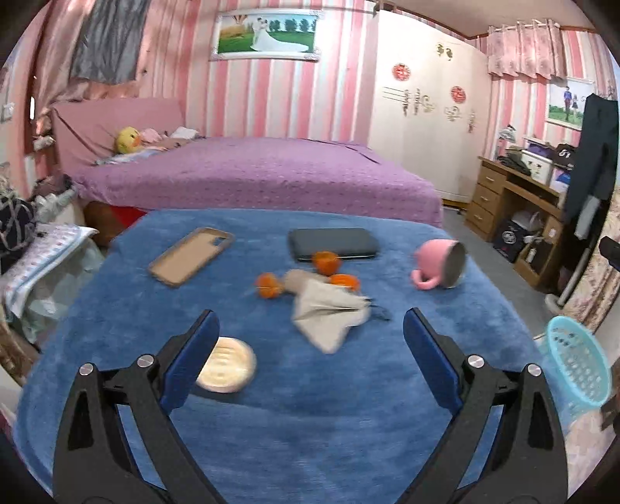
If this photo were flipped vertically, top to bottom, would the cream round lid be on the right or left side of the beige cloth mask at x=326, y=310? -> left
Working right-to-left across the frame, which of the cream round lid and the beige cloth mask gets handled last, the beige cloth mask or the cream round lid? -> the cream round lid
